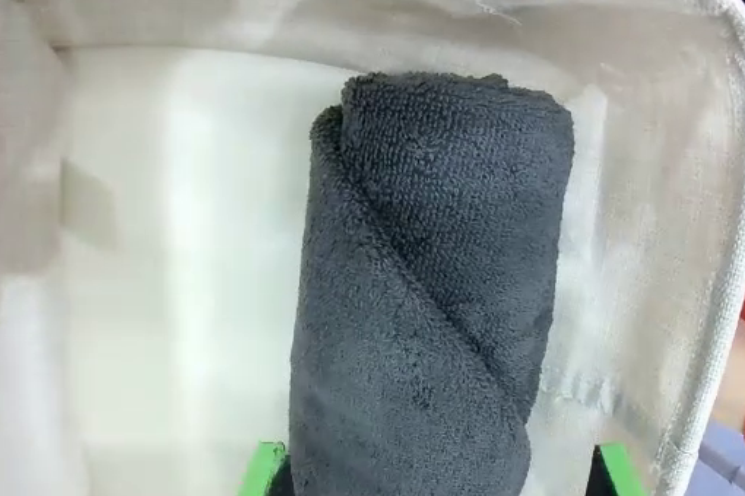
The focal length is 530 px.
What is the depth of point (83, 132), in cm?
14.8
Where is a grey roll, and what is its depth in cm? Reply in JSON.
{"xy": [419, 333], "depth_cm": 14.9}
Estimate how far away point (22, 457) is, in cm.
14.6
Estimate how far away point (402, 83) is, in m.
0.127
